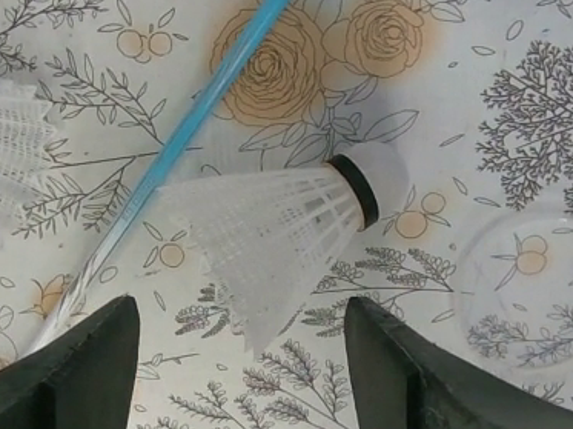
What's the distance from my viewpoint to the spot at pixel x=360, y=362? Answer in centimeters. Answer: 13.8 cm
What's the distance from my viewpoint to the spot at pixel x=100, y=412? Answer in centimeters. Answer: 11.1 cm
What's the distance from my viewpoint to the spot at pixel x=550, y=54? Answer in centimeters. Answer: 21.6 cm
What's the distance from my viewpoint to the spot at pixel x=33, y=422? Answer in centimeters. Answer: 7.8 cm
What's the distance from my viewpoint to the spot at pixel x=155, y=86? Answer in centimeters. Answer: 21.1 cm
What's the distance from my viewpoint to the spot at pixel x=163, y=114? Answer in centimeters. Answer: 21.3 cm
